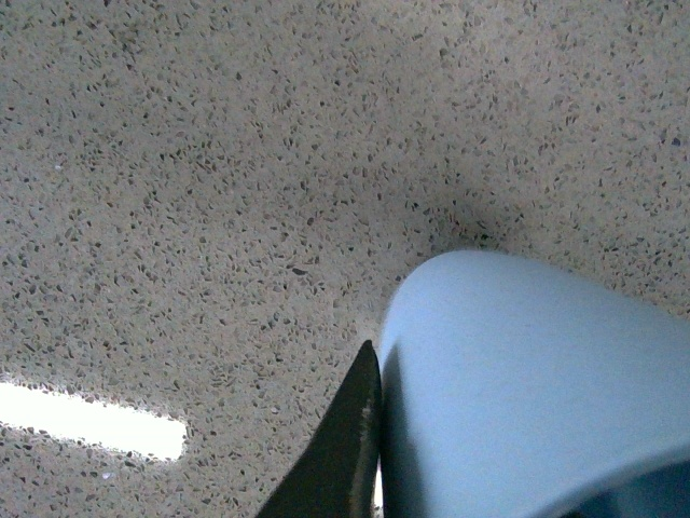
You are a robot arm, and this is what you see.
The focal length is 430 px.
[request] For this image, determine the depth of the surface at (188, 276). Tell me briefly.
[reply] About 16.2 centimeters.
[request] I'm checking: the surface at (68, 122) further than 8.2 centimeters from the camera?
[reply] Yes
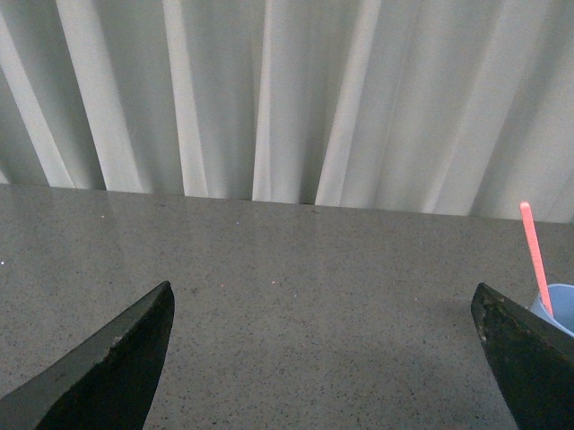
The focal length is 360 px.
[request] For this image, determine the depth of the surface at (131, 73). Tell me briefly.
[reply] About 58.3 centimeters.
[request] I'm checking: the surface at (244, 176) further than 200 centimeters from the camera?
[reply] No
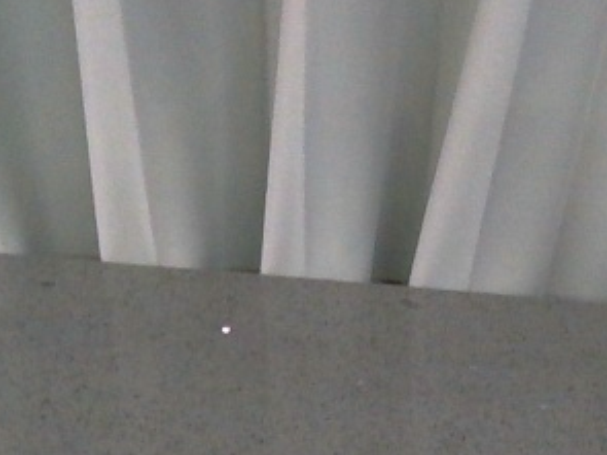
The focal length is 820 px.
[request] For this image, determine the depth of the surface at (227, 95). Tell me briefly.
[reply] About 62.7 centimeters.
[request] I'm checking: the surface at (340, 118) further than 100 centimeters from the camera?
[reply] No
